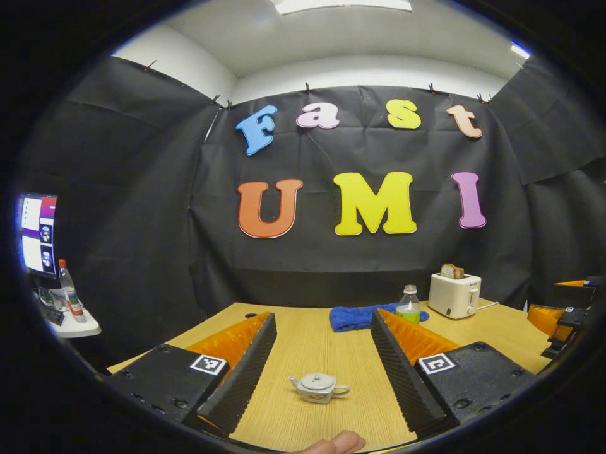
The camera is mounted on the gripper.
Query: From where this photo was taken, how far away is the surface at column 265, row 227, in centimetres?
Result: ~83.2 cm.
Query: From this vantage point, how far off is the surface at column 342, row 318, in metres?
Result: ~0.547 m.
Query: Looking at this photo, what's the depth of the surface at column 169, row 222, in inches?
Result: ~30.7 in.
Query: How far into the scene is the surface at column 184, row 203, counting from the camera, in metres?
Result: ~0.864 m.
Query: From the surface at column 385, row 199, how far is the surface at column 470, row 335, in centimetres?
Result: ~64.7 cm.
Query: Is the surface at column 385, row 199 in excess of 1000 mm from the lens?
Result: No.
